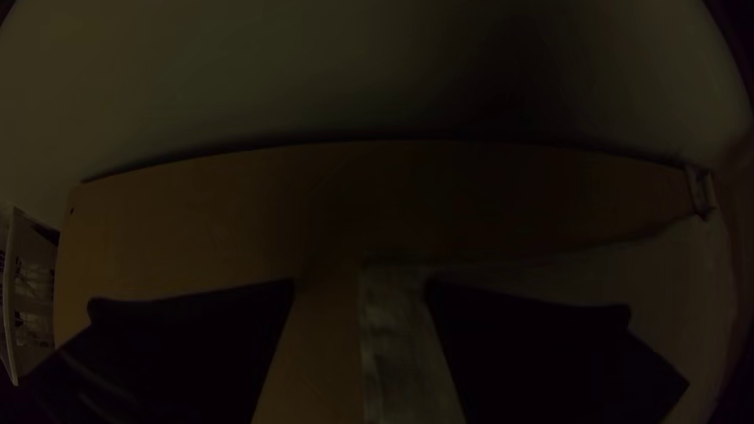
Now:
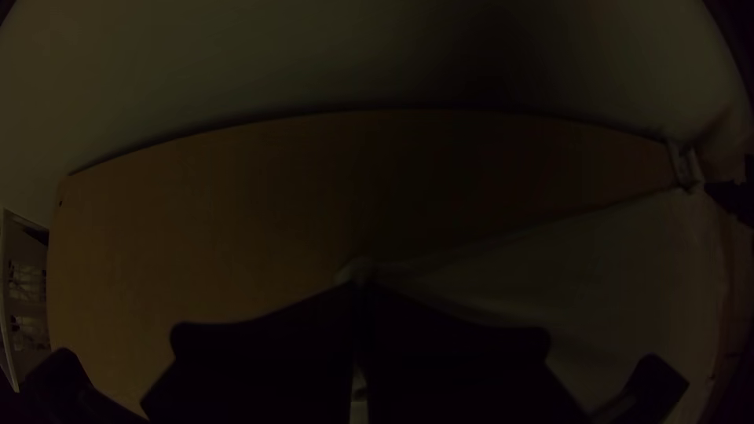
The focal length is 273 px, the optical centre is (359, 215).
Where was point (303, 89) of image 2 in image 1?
[332, 113]
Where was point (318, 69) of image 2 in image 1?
[349, 92]
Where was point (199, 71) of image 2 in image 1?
[221, 88]
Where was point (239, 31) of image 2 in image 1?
[265, 47]
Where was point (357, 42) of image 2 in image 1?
[393, 65]
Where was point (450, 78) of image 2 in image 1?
[485, 106]
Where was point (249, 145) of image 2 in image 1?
[274, 172]
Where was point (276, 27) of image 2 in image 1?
[307, 45]
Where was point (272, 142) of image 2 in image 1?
[299, 170]
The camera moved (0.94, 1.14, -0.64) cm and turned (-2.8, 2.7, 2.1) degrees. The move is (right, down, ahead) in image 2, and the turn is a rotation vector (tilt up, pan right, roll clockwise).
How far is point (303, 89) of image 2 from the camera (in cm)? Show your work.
Match in image 1: (332, 113)
Lens distortion: too large to triangulate
Depth ≈ 15.3 cm
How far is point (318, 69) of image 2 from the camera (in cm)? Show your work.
Match in image 1: (349, 92)
Lens distortion: too large to triangulate
Depth ≈ 14.1 cm
